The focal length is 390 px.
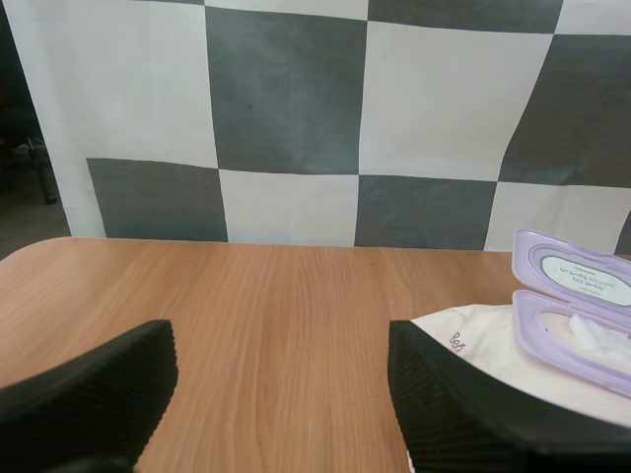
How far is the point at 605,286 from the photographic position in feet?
0.866

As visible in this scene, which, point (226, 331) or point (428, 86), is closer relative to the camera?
point (226, 331)

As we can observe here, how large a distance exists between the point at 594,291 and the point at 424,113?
0.725 ft

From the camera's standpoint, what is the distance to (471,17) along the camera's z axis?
0.324 metres

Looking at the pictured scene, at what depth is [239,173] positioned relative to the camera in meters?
0.425

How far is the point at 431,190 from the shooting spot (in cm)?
43.2

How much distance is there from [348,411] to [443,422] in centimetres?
20.4

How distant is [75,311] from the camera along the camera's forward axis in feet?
1.144

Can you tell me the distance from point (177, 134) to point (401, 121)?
0.773ft

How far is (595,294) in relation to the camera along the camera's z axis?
25.7cm

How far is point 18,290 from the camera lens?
376 millimetres

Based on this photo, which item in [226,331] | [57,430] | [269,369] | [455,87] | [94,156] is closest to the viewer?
[57,430]

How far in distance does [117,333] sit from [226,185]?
0.619 feet

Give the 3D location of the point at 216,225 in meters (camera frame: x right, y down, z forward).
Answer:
(-0.127, -0.013, 0.458)

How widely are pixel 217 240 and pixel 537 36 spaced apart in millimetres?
387

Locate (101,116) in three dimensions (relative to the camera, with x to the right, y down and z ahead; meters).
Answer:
(-0.234, -0.126, 0.402)

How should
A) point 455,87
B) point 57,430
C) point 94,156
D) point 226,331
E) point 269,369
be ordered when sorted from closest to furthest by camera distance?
point 57,430 → point 269,369 → point 226,331 → point 455,87 → point 94,156

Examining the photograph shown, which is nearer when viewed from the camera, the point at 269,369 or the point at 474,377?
the point at 474,377

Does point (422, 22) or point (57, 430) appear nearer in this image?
point (57, 430)

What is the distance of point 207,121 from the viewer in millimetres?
398

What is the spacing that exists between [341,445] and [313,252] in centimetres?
23.9

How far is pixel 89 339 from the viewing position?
318 mm

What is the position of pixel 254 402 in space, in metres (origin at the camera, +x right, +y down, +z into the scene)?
(-0.047, 0.117, 0.268)
